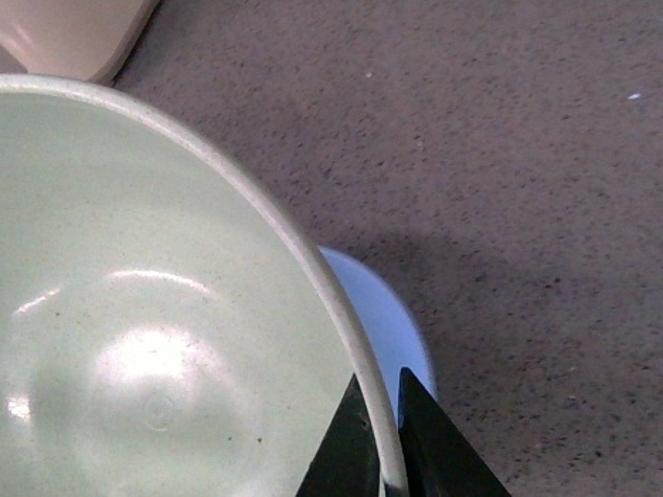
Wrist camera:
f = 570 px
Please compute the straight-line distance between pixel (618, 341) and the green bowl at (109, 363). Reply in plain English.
212 millimetres
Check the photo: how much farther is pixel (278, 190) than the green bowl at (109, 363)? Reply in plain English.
179 millimetres, approximately.
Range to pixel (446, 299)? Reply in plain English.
Somewhere near 274 millimetres.
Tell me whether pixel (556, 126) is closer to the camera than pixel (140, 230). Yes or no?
No
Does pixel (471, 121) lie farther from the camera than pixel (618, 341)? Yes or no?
Yes
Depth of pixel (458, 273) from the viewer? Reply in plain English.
277 millimetres from the camera.
